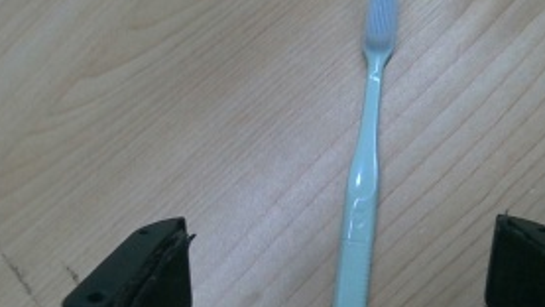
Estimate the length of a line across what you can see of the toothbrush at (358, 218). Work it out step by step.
True size ≈ 1.2 cm
Edges: (343, 217), (374, 220)
Size in the image = sqrt((374 - 343)^2 + (220 - 217)^2) = 31 px
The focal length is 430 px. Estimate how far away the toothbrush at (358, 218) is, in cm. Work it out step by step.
Distance from the camera = focal length * true size / size in the image = 430 * 1.2 / 31 = 16.6 cm
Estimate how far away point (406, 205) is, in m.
0.166
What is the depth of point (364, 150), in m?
0.167
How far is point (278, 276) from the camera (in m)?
0.172
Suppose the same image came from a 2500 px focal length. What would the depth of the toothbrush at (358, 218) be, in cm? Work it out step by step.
Distance from the camera = focal length * true size / size in the image = 2500 * 1.2 / 31 = 96.8 cm
